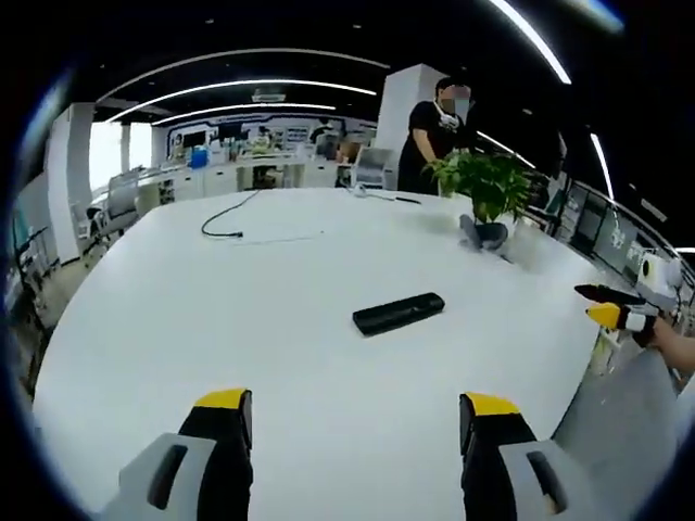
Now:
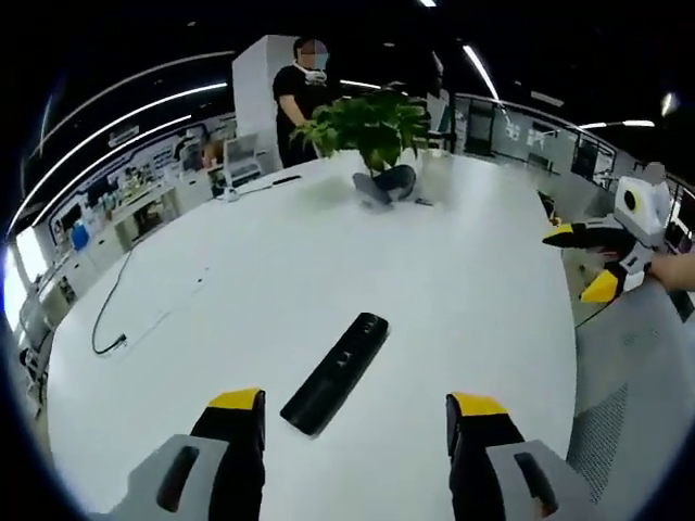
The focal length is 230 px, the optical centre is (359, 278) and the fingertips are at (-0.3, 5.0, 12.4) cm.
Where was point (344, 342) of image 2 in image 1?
[413, 300]
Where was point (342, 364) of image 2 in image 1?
[406, 310]
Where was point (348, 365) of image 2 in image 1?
[409, 314]
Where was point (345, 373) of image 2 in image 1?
[406, 315]
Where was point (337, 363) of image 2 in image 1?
[403, 308]
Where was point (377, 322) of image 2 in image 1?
[439, 302]
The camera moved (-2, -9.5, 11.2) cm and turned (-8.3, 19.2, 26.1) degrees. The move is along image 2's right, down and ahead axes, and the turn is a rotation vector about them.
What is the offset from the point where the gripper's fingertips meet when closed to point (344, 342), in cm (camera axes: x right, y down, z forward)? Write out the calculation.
In image 1: (413, 300)
Lens distortion: small
Corrected for the turn = (413, 300) rotated by (8.3, -19.2, -26.1) degrees = (334, 259)
Disparity in y = 259 - 342 = -83 px
Pixels from centre = 259 - 278 = -19 px
Depth = (focal length * move down - pixels from centre * move ahead) / disparity = (230 * (-9.5) - (-19) * 11.2) / (-83) = (-2185 - (-212.8)) / (-83) = -1972.2 / (-83) = 23.8 cm
Right of the camera ~ -1.7 cm
Down from the camera ~ 6.9 cm
Offset = (right, down, depth) - fingertips = (-1.7, 6.9, 23.8) - (-0.3, 5.0, 12.4) = (-1.4, 1.9, 11.4) cm
Would closing now pinch that exact spot? no
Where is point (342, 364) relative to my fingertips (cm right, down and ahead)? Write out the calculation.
In image 1: (406, 310)
Lens distortion: small
Corrected for the turn = (406, 310) rotated by (8.3, -19.2, -26.1) degrees = (332, 271)
Disparity in y = 271 - 364 = -93 px
Pixels from centre = 271 - 278 = -7 px
Depth = (focal length * move down - pixels from centre * move ahead) / disparity = (230 * (-9.5) - (-7) * 11.2) / (-93) = (-2185 - (-78.4)) / (-93) = -2106.6 / (-93) = 22.7 cm
Right of the camera ~ -1.8 cm
Down from the camera ~ 8.9 cm
Offset = (right, down, depth) - fingertips = (-1.8, 8.9, 22.7) - (-0.3, 5.0, 12.4) = (-1.5, 3.9, 10.3) cm
Would closing now pinch that exact spot? no
